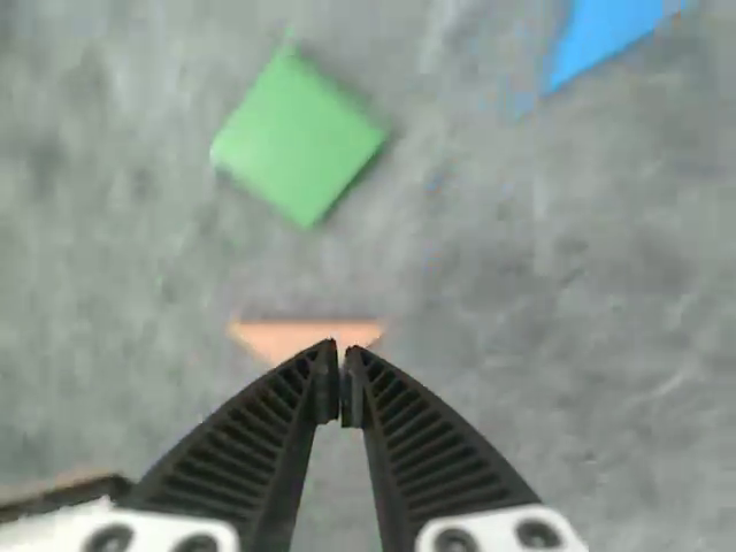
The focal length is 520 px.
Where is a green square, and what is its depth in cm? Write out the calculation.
Pixel: (300, 138)
Opposite edges: (253, 192), (338, 88)
Span in pixels = √((338 − 253)² + (192 − 88)²) = 134 px
Physical span ≈ 3.6 cm
Distance from the camera = focal length × physical span / span in pixels = 520 × 3.6 / 134 = 14.0 cm
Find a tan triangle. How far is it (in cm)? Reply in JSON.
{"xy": [274, 342], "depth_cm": 16.3}
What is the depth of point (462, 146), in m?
0.152
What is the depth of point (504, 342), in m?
0.174
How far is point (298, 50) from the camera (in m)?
0.141
